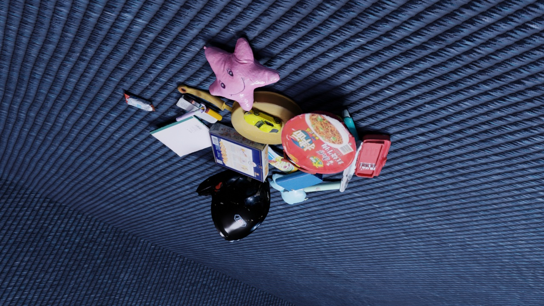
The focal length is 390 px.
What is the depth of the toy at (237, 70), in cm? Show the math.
Edge pixels: (204, 46), (253, 99)
True size parallel to the image plane ≈ 17.0 cm
Size in pixels = √((253 - 204)² + (99 - 46)²) = 72 px
Distance = focal length × true size / size in pixels = 390 × 17.0 / 72 = 92.1 cm
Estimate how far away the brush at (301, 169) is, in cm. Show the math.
Edge pixels: (283, 150), (315, 173)
True size parallel to the image plane ≈ 11.6 cm
Size in pixels = √((315 - 283)² + (173 - 150)²) = 39 px
Distance = focal length × true size / size in pixels = 390 × 11.6 / 39 = 116.0 cm
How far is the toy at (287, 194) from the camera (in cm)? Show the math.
Edge pixels: (272, 174), (307, 199)
True size parallel to the image plane ≈ 15.4 cm
Size in pixels = √((307 - 272)² + (199 - 174)²) = 43 px
Distance = focal length × true size / size in pixels = 390 × 15.4 / 43 = 139.7 cm
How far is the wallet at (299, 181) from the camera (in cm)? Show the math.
Edge pixels: (280, 186), (321, 174)
True size parallel to the image plane ≈ 14.1 cm
Size in pixels = √((321 - 280)² + (186 - 174)²) = 43 px
Distance = focal length × true size / size in pixels = 390 × 14.1 / 43 = 127.9 cm
